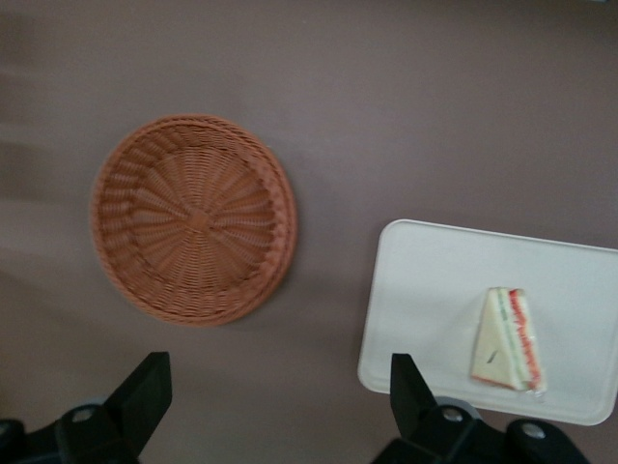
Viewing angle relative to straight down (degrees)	6
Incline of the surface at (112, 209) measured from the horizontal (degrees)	51
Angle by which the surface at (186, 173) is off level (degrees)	2
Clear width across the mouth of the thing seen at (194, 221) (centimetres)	27
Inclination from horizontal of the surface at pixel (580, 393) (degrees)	0
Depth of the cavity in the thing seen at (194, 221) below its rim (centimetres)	5
